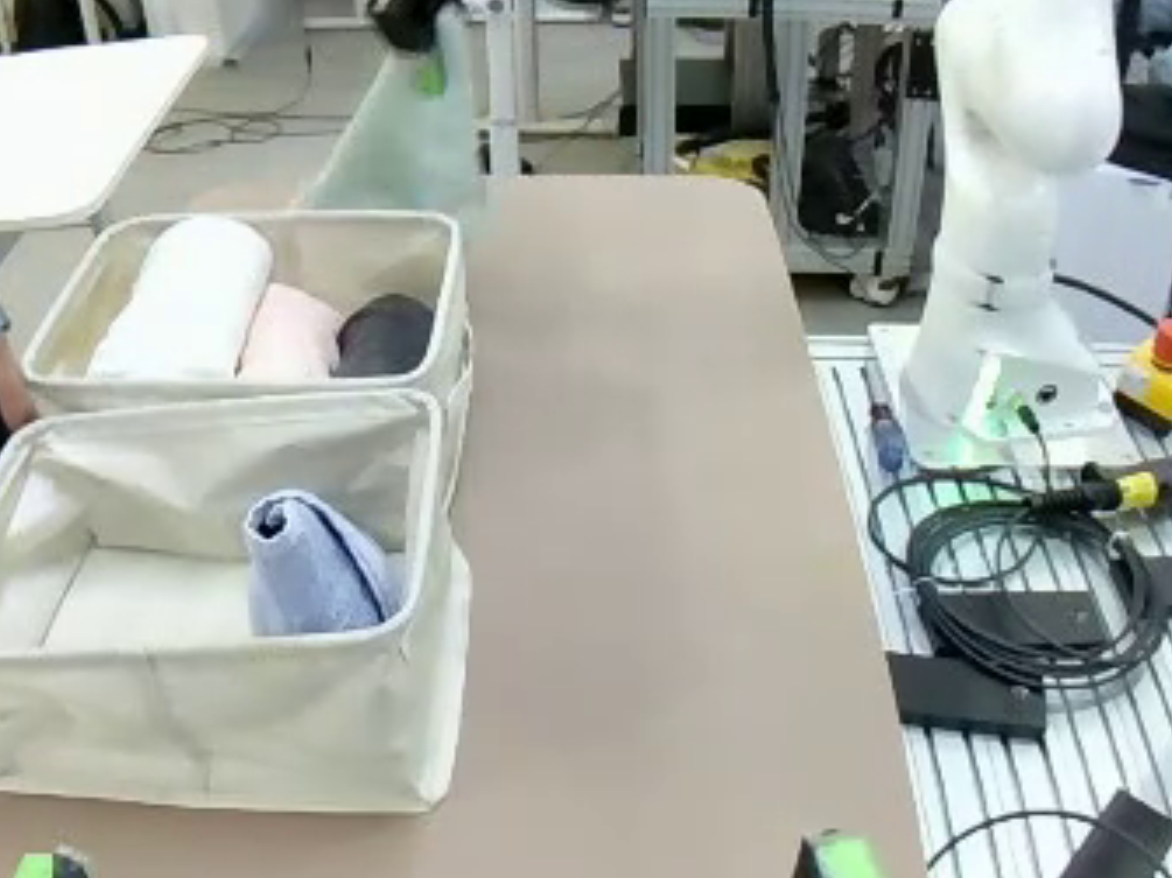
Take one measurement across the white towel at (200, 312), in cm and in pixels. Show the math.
Actual size ≈ 8.5 cm
Endpoints: (134, 287), (245, 329)
Apparent size = sqrt((245 - 134)^2 + (329 - 287)^2) = 119 px
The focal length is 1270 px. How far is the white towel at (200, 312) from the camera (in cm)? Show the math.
Depth = focal length * actual size / apparent size = 1270 * 8.5 / 119 = 90.7 cm
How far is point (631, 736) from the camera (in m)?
0.716
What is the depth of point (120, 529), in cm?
84.1
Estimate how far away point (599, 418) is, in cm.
94.6
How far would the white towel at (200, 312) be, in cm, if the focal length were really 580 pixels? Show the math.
Depth = focal length * actual size / apparent size = 580 * 8.5 / 119 = 41.4 cm
